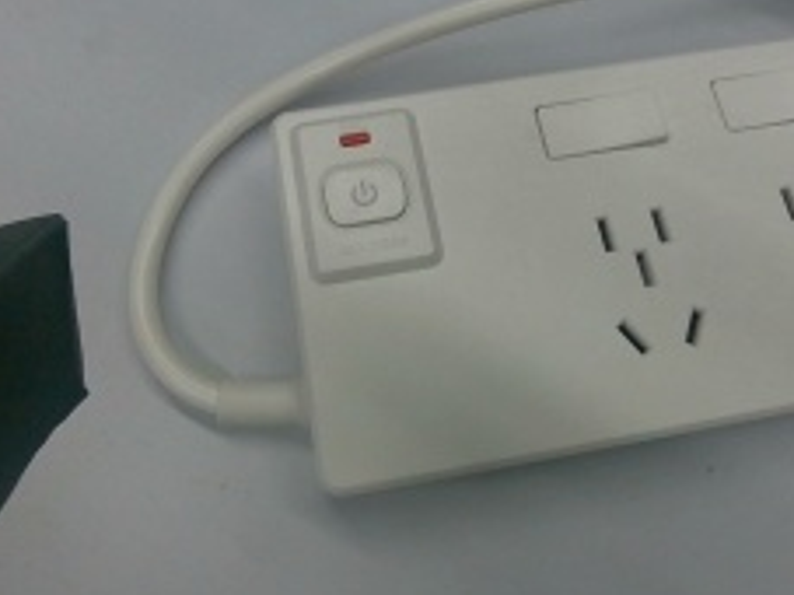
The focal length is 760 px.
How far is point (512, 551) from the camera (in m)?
0.168
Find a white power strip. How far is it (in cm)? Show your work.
Pixel: (561, 229)
Edges: (687, 58), (740, 418)
Size in the image = sqrt((740 - 687)^2 + (418 - 58)^2) = 364 px
True size: about 8.3 cm
Depth = focal length * true size / size in the image = 760 * 8.3 / 364 = 17.3 cm
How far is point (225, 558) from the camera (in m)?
0.166
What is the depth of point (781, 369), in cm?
15.9
